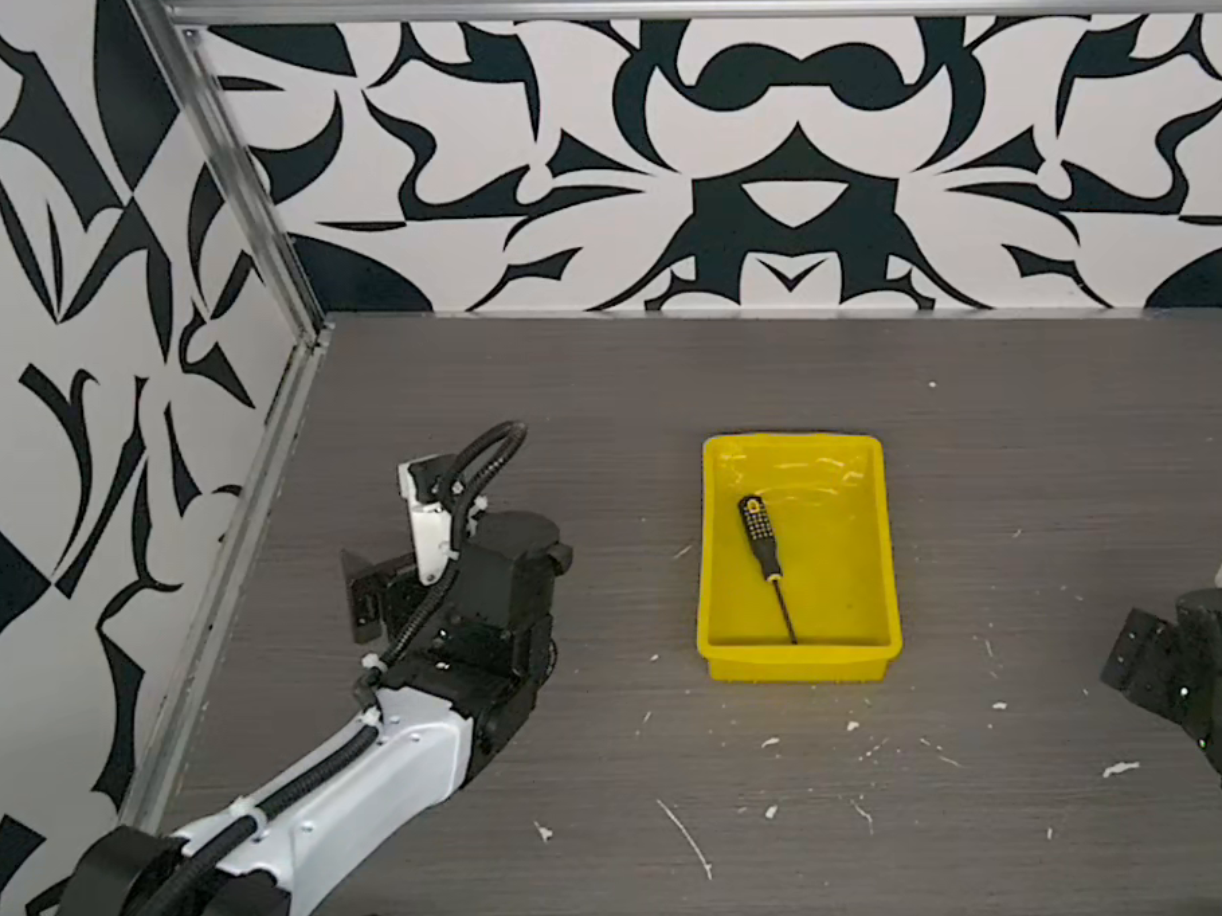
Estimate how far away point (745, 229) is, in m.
1.182
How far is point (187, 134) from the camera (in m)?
1.042
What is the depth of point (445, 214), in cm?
117.7
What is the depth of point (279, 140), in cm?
108.7
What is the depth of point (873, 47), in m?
1.016
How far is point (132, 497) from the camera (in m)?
0.944
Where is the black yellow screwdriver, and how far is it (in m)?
(756, 516), 1.018 m
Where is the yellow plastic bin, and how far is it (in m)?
(826, 497), 1.070 m
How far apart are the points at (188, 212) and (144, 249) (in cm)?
9.4
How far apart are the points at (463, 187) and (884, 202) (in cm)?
47.8
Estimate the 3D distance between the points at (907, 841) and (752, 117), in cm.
72.1
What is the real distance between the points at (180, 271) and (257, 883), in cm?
76.7
